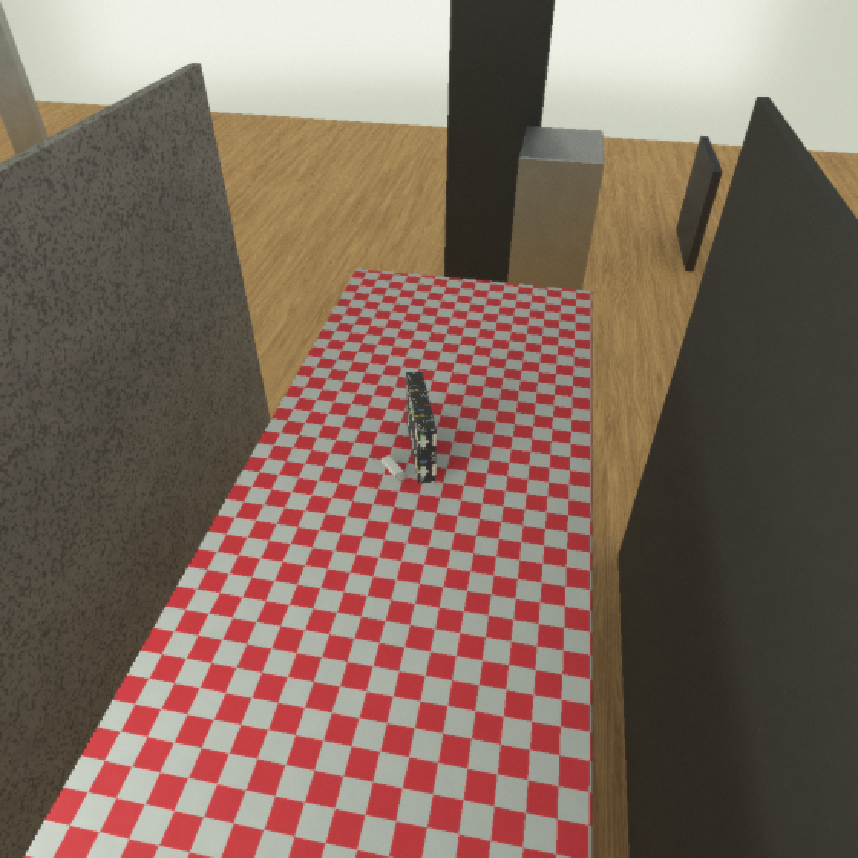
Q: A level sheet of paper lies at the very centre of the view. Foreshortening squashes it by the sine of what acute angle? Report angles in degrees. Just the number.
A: 41
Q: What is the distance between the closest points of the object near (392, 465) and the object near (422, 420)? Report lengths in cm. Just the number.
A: 1.5
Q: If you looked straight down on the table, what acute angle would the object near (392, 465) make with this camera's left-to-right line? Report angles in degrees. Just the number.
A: 57
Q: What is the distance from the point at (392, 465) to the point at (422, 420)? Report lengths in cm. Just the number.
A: 10.8
